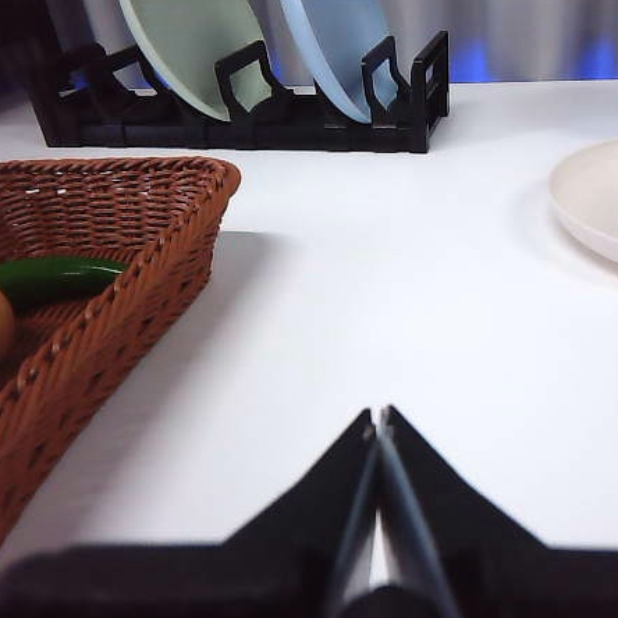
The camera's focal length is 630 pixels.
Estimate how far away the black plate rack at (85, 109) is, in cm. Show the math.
True span ≈ 9.1 cm
Opposite edges: (238, 51), (241, 147)
Apparent span = sqrt((241 - 238)^2 + (147 - 51)^2) = 96 px
Depth = focal length * true span / apparent span = 630 * 9.1 / 96 = 59.7 cm
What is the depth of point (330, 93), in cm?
52.0
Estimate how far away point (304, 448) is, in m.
0.268
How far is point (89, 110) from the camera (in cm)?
63.3
